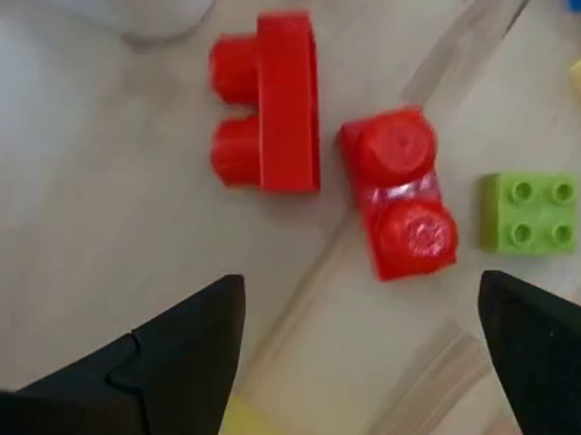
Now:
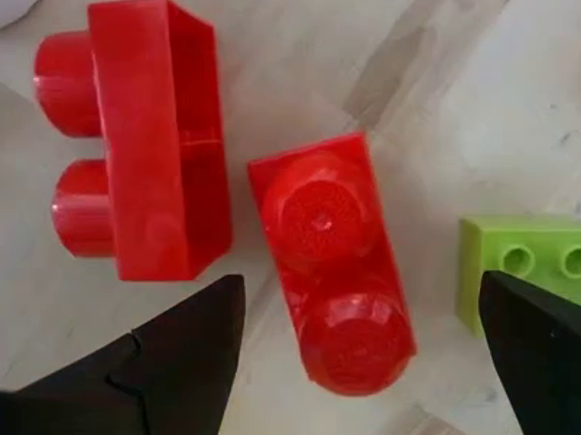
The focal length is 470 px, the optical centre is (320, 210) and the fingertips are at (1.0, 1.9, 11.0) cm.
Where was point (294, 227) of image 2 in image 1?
[381, 158]
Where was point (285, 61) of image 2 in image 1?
[362, 65]
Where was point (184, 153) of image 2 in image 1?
[311, 108]
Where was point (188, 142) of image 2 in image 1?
[312, 103]
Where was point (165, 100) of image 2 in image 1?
[303, 73]
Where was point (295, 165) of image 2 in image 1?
[378, 122]
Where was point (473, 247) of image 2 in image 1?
[491, 192]
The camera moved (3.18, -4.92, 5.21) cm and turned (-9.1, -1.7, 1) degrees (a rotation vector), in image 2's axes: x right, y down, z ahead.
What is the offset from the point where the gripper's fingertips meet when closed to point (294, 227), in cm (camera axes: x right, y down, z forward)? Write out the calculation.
Same point in image 1: (381, 158)
Lens distortion: small
With the camera's turn undone = (381, 158) rotated by (9.1, 1.7, -1) degrees = (396, 79)
Parallax in y = 79 − 227 = -148 px
Pixels from centre = 79 − 210 = -131 px
Depth = (focal length × move down − pixels from centre × move ahead) ÷ parallax = (470 × (-4.92) − (-131) × 5.21) ÷ (-148) = (-2312.4 − (-682.51)) ÷ (-148) = -1629.89 ÷ (-148) = 11.0 cm
Right of the camera = (x − centre x) × depth ÷ focal length = (294 − 320) × 11.0 ÷ 470 = -0.6 cm
Down from the camera = (y − centre y) × depth ÷ focal length = (227 − 210) × 11.0 ÷ 470 = 0.4 cm
From the fingertips = (right, down, depth) − fingertips = (-0.6, 0.4, 11.0) − (1.0, 1.9, 11.0) = (-1.6, -1.5, 0.0) cm
Between the fingers? maybe
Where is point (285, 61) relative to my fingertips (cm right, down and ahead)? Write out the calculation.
Same point in image 1: (362, 65)
Lens distortion: small
With the camera's turn undone = (362, 65) rotated by (9.1, 1.7, -1) degrees = (376, -23)
Parallax in x = 376 − 285 = 91 px
Pixels from centre = 376 − 320 = 56 px
Depth = (focal length × move right − pixels from centre × move ahead) ÷ parallax = (470 × 3.18 − 56 × 5.21) ÷ 91 = (1494.6 − 291.76) ÷ 91 = 1202.84 ÷ 91 = 13.2 cm
Right of the camera = (x − centre x) × depth ÷ focal length = (285 − 320) × 13.2 ÷ 470 = -1.0 cm
Down from the camera = (y − centre y) × depth ÷ focal length = (61 − 210) × 13.2 ÷ 470 = -4.2 cm
From the fingertips = (right, down, depth) − fingertips = (-1.0, -4.2, 13.2) − (1.0, 1.9, 11.0) = (-2.0, -6.1, 2.2) cm
Between the fingers? no
